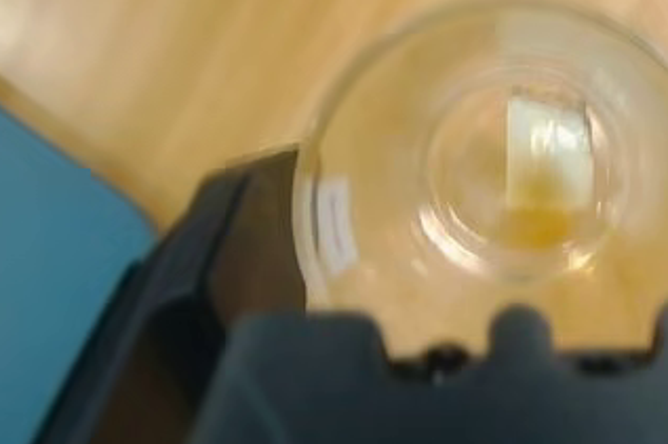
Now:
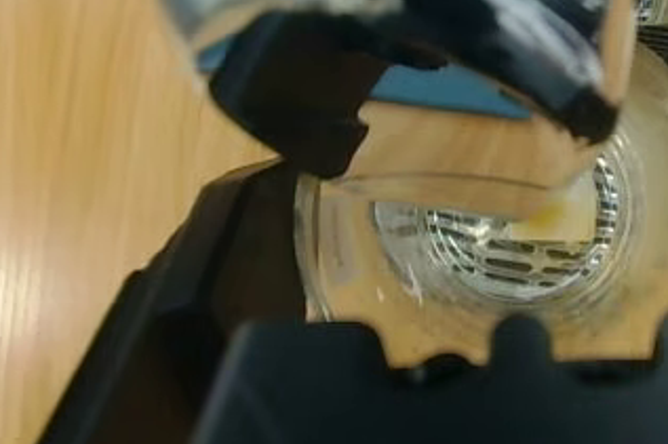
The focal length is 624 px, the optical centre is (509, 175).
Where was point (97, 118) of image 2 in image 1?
out of view
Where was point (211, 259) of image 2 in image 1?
on the gripper
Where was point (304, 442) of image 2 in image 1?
on the gripper
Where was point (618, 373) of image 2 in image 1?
on the gripper
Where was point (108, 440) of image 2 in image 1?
on the gripper
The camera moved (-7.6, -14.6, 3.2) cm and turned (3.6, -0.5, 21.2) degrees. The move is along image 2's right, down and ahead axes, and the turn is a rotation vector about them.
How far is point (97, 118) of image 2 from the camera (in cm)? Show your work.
Same point in image 1: out of view, so can't triangulate
Depth ≈ 22.5 cm
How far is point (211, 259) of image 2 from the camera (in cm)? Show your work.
Same point in image 1: it moves with the camera, so can't triangulate
Depth ≈ 8.5 cm
